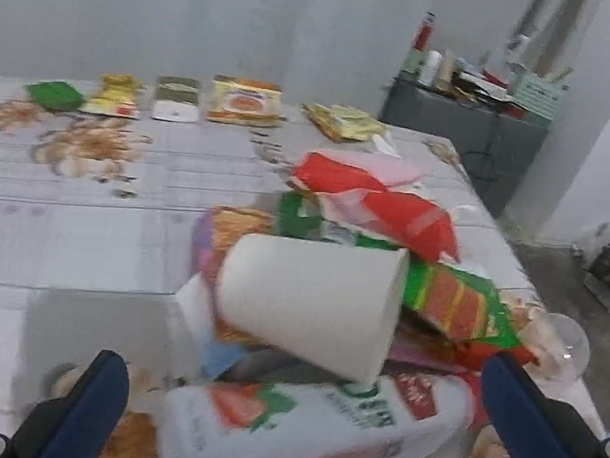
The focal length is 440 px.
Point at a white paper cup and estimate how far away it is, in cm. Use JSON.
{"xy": [312, 311], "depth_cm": 19.9}
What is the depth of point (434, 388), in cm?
23.0
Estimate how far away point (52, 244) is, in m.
0.301
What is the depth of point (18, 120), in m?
0.414
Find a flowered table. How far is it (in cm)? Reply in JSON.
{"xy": [28, 242], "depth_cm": 29.4}
